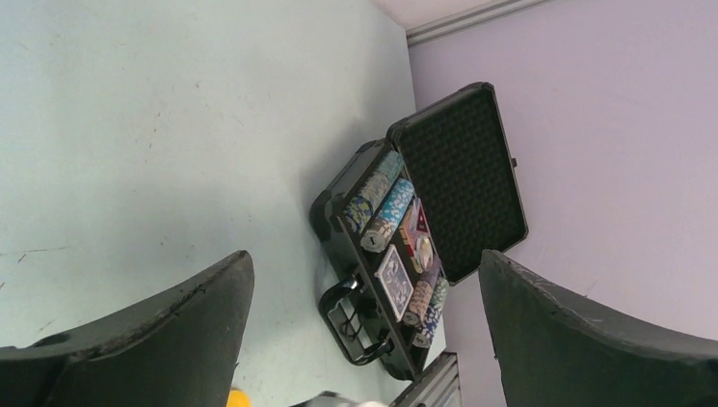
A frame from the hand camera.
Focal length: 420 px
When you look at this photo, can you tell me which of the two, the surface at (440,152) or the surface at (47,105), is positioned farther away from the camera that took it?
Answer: surface at (440,152)
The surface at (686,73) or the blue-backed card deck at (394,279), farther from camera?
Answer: surface at (686,73)
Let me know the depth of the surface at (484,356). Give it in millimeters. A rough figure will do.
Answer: 901
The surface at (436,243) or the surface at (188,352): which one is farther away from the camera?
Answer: surface at (436,243)
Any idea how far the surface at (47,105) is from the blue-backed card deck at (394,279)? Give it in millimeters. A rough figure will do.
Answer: 442
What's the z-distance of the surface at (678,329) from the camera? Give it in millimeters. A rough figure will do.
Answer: 721
